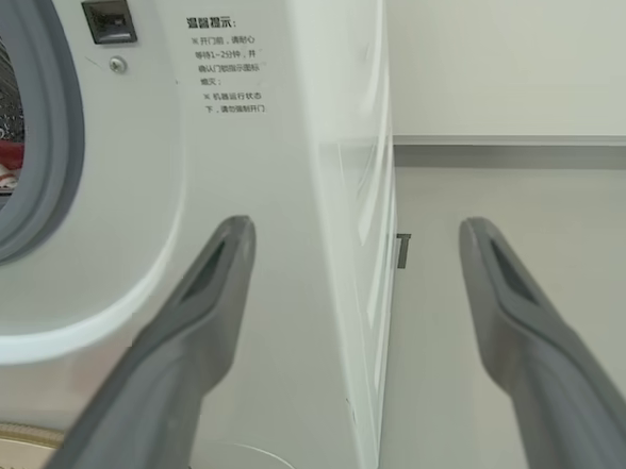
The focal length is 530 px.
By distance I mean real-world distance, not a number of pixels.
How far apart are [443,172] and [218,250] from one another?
83.2cm

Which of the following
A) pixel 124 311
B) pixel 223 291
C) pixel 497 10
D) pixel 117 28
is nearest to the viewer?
pixel 223 291

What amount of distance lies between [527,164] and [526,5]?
288 millimetres

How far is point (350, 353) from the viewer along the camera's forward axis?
1.095 ft

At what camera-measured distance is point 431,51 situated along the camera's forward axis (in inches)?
29.42

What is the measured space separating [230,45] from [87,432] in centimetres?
17.5

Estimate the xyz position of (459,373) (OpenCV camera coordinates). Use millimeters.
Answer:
(157, 149, 575)

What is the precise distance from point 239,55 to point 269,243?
9.9cm

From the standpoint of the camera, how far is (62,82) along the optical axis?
0.249 meters

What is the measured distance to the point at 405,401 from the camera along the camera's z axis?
556 millimetres

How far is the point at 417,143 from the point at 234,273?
2.660 ft

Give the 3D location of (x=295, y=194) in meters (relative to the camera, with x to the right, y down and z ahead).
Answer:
(-0.008, -0.020, 0.250)

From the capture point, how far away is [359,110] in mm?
349

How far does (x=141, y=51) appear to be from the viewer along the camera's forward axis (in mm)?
233

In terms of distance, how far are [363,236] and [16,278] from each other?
0.764 feet

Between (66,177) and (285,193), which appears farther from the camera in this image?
(66,177)

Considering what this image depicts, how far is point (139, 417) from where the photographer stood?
65mm

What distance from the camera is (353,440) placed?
378mm

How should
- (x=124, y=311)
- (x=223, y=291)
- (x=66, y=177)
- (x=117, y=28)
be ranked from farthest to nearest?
(x=124, y=311), (x=66, y=177), (x=117, y=28), (x=223, y=291)

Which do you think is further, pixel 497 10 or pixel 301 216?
pixel 497 10

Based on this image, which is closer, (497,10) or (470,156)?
(497,10)

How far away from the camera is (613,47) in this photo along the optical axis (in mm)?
691

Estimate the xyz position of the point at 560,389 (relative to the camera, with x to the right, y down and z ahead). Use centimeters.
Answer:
(3.2, 2.0, 6.8)
